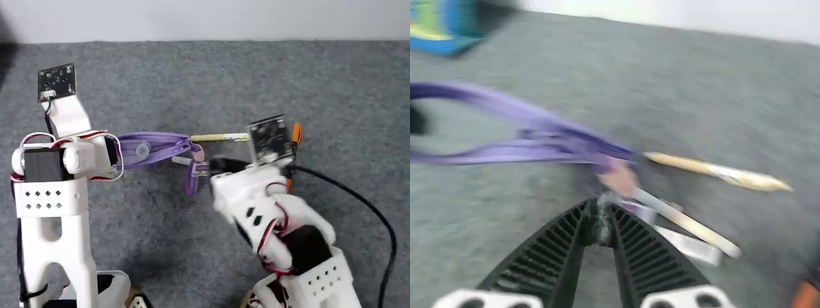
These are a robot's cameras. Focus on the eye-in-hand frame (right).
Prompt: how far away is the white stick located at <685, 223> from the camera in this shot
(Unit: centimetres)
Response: Maybe 28.0 cm.

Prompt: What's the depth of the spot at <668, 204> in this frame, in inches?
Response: Around 11.7 in.

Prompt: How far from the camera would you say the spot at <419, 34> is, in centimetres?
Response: Depth: 50.6 cm.

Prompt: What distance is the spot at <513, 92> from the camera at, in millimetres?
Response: Roughly 432 mm from the viewpoint.

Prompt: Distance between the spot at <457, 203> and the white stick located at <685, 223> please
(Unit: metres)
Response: It comes to 0.259 m.

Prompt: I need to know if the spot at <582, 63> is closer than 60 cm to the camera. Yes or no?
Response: yes

